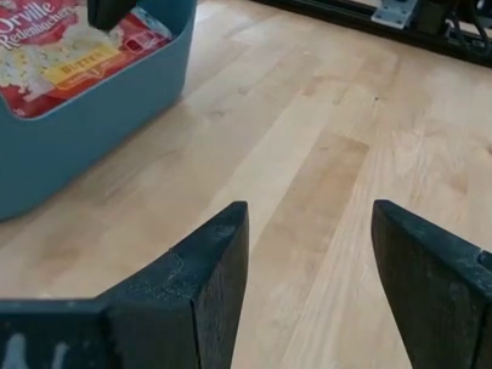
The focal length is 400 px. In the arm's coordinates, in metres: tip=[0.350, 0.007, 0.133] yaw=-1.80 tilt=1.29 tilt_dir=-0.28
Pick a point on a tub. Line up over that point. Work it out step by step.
Tub: at (28, 125)
Where the gripper would land: below the image
Offset right in the image ~ -0.145 m
Offset up in the image ~ 0.116 m
Image right, in the arm's axes = (cos(yaw), sin(yaw)) = (cos(-1.80), sin(-1.80)) = (-0.227, -0.974)
Image up, in the arm's axes = (-sin(yaw), cos(yaw)) = (0.974, -0.227)
Move = offset right * image right + offset up * image up = -0.145 * (-0.227, -0.974) + 0.116 * (0.974, -0.227) = (0.146, 0.115) m
New position = tip + move = (0.350, 0.007) + (0.146, 0.115) = (0.496, 0.122) m
Length of the move = sqrt(0.146**2 + 0.115**2) = 0.186 m
Lined up to begin with (within 0.02 m)? 0.186 >= 0.02, so no
